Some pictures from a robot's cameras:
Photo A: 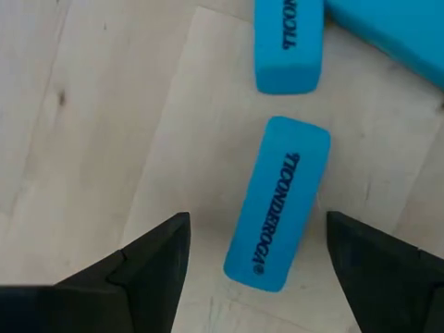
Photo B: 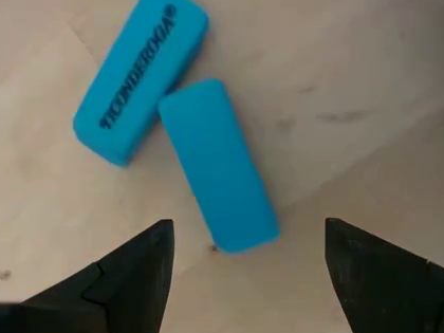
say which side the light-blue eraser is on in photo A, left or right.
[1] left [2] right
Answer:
2
